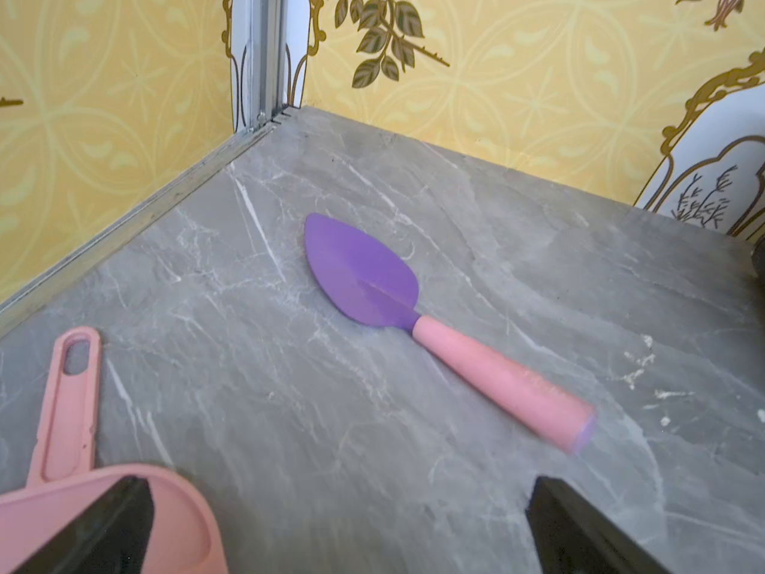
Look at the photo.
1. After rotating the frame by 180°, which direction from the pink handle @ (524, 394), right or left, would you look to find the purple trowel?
Right.
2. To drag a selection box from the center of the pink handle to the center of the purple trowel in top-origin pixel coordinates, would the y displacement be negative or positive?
Negative.
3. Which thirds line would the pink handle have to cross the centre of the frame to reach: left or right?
Left.
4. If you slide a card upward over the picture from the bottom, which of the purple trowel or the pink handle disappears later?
The purple trowel.
